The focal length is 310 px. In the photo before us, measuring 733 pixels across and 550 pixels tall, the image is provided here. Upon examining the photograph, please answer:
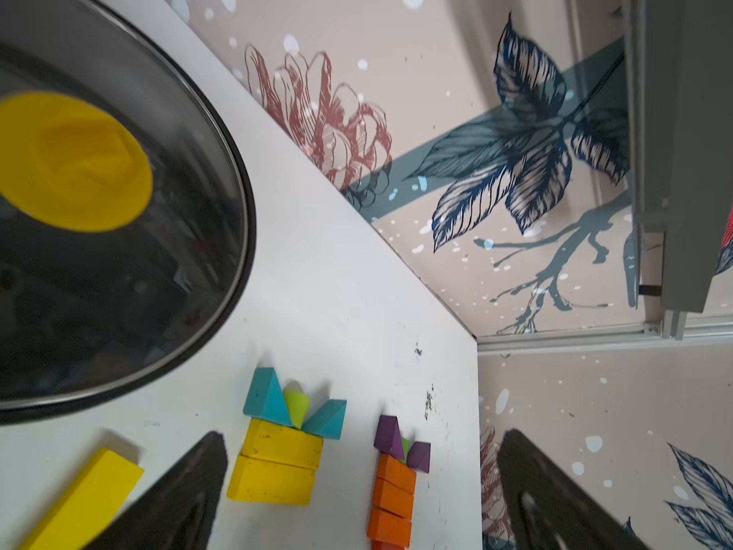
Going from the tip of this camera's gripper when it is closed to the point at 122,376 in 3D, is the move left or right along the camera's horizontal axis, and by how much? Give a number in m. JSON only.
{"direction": "left", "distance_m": 0.099}

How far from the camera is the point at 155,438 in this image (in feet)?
0.765

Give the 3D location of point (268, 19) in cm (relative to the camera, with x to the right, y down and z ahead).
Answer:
(-10.8, -26.2, 33.0)

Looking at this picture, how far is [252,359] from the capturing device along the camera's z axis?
1.019ft

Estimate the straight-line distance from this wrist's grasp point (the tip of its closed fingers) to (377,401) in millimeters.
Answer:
392

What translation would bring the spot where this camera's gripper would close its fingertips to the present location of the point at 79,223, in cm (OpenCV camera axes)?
(-10.4, -6.6, 1.5)

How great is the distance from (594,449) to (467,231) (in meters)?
0.538

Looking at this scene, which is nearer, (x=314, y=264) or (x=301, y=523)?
(x=301, y=523)

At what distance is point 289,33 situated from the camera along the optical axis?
13.37 inches

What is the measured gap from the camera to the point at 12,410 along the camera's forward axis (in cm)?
10.1

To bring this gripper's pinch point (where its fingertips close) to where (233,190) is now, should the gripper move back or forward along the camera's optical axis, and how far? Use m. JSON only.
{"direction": "forward", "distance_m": 0.093}

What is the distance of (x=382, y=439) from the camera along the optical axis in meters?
0.440

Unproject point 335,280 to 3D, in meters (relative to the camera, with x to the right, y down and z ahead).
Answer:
(-0.045, 0.006, 0.436)

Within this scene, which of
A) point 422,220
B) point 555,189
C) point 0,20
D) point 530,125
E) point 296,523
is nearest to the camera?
point 0,20

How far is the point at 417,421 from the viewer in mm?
549

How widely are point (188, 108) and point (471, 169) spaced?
0.394 m

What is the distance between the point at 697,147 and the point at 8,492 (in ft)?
1.540

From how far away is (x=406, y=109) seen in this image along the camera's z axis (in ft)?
1.309

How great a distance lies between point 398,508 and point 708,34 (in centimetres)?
52.4

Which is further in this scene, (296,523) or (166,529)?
(296,523)

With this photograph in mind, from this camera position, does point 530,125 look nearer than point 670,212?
No

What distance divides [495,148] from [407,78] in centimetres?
15.6

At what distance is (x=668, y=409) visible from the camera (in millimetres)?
646

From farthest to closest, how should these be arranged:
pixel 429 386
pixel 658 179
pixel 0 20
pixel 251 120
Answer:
pixel 429 386, pixel 251 120, pixel 658 179, pixel 0 20

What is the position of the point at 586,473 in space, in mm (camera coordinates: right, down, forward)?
(467, 394, 673)

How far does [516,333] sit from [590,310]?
0.193 m

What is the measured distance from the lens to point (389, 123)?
0.417m
